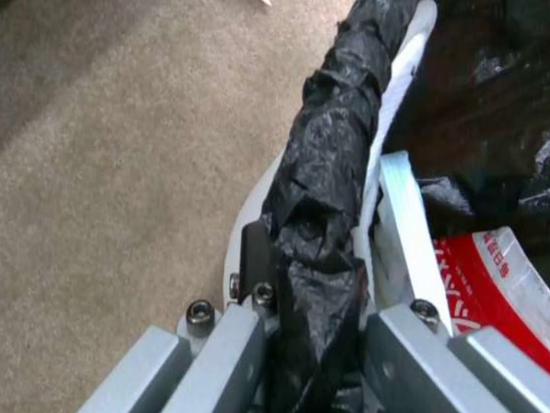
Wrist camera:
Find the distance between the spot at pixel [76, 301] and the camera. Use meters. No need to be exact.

Around 0.34 meters.

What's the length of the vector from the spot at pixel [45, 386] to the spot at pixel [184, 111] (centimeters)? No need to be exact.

My estimate is 29 centimeters.

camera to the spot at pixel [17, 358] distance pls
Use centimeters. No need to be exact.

It's 30 centimeters away.

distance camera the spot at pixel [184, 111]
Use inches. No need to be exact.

It's about 18 inches away.

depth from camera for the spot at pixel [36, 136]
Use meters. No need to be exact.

It's 0.37 meters away.

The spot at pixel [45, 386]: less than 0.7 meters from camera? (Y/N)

Y

